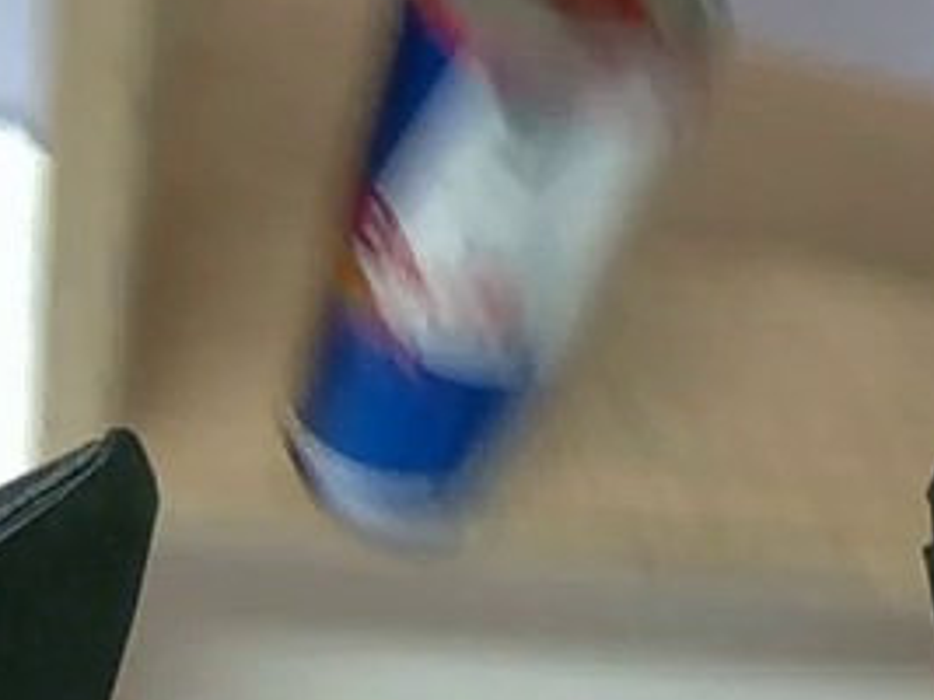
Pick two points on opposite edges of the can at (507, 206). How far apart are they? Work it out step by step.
Physical size ≈ 4.9 cm
Edges: (358, 170), (623, 235)
Apparent size = √((623 - 358)² + (235 - 170)²) = 273 px
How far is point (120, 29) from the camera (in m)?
0.201
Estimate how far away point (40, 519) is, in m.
0.122
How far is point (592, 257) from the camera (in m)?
0.251
